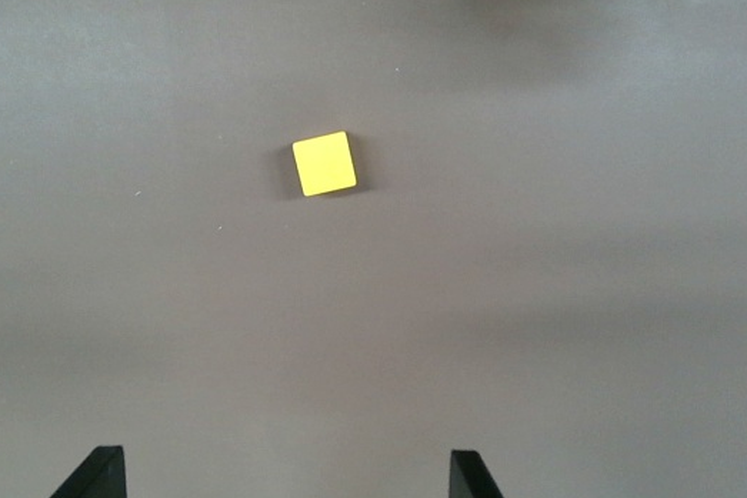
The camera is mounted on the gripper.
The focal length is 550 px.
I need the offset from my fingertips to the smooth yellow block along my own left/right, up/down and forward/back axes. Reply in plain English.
0.9 centimeters right, 11.5 centimeters up and 34.7 centimeters forward, relative to the hand.
